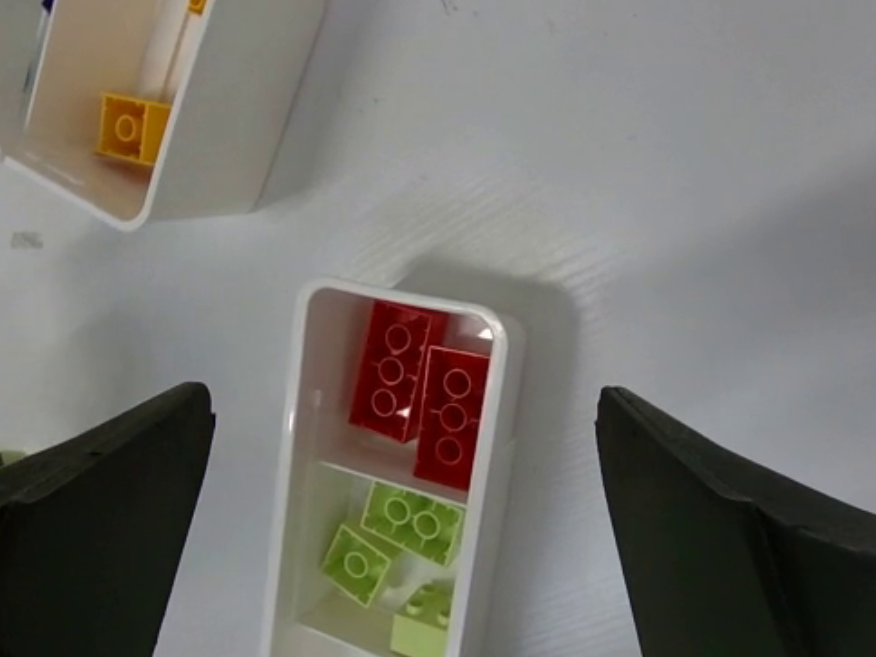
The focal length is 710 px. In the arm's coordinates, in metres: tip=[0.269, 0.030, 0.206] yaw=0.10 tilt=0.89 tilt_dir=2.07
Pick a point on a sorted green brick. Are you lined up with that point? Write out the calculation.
Sorted green brick: pixel (422, 523)
Spot straight below the gripper: (601, 326)
Gap right in the image ~ -0.078 m
Gap up in the image ~ -0.096 m
Image right, in the arm's axes = (cos(yaw), sin(yaw)) = (cos(0.10), sin(0.10)) = (0.995, 0.100)
Image up, in the arm's axes = (-sin(yaw), cos(yaw)) = (-0.100, 0.995)
Move = gap right * image right + gap up * image up = -0.078 * (0.995, 0.100) + (-0.096) * (-0.100, 0.995) = (-0.068, -0.103) m
Target = tip + move = (0.269, 0.030) + (-0.068, -0.103) = (0.201, -0.073) m
Length of the move = sqrt((-0.068)**2 + (-0.103)**2) = 0.123 m
Lined up (within 0.02 m)? 0.123 >= 0.02, so no
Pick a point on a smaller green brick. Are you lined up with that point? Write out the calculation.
Smaller green brick: pixel (422, 621)
Spot straight below the gripper: (601, 326)
Gap right in the image ~ -0.072 m
Gap up in the image ~ -0.138 m
Image right, in the arm's axes = (cos(yaw), sin(yaw)) = (cos(0.10), sin(0.10)) = (0.995, 0.100)
Image up, in the arm's axes = (-sin(yaw), cos(yaw)) = (-0.100, 0.995)
Move = gap right * image right + gap up * image up = -0.072 * (0.995, 0.100) + (-0.138) * (-0.100, 0.995) = (-0.058, -0.145) m
Target = tip + move = (0.269, 0.030) + (-0.058, -0.145) = (0.211, -0.115) m
Length of the move = sqrt((-0.058)**2 + (-0.145)**2) = 0.156 m
Lined up (within 0.02 m)? 0.156 >= 0.02, so no
